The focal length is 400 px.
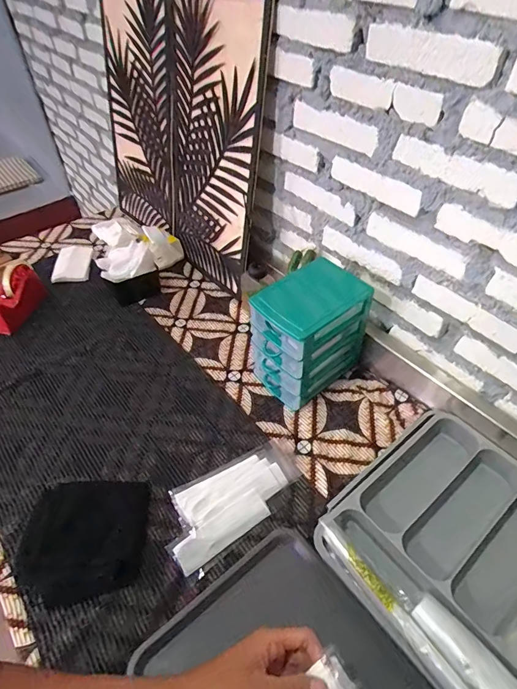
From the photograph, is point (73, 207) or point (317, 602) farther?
point (73, 207)

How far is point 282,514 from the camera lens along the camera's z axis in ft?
2.116

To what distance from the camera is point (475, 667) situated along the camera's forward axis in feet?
1.479

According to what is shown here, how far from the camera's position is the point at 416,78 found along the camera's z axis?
54.1 centimetres

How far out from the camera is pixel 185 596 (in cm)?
56.5

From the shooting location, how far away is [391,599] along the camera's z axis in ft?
1.632

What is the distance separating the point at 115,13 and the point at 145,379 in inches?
36.83

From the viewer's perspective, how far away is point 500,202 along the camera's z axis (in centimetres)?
53.2

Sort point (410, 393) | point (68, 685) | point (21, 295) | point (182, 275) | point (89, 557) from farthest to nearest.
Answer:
point (182, 275)
point (21, 295)
point (410, 393)
point (89, 557)
point (68, 685)

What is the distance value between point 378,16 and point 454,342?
1.659 feet

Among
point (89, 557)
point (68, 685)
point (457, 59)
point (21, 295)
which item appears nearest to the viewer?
point (68, 685)

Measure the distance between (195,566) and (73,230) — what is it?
1.076 meters

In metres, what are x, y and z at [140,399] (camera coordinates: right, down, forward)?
(-0.242, 0.112, 0.823)

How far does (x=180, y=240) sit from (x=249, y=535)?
0.787 metres

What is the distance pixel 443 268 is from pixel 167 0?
0.810 meters

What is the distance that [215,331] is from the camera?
95.9cm

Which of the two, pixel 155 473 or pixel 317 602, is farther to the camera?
pixel 155 473

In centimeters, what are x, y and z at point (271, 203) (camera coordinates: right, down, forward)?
(2.9, -32.1, 91.3)

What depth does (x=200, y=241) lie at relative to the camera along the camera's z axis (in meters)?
1.074

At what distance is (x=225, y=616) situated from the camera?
553mm

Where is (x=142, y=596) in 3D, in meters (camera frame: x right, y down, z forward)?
(-0.165, 0.359, 0.571)

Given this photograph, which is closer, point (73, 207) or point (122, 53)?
point (122, 53)

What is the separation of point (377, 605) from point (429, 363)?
43.0 centimetres
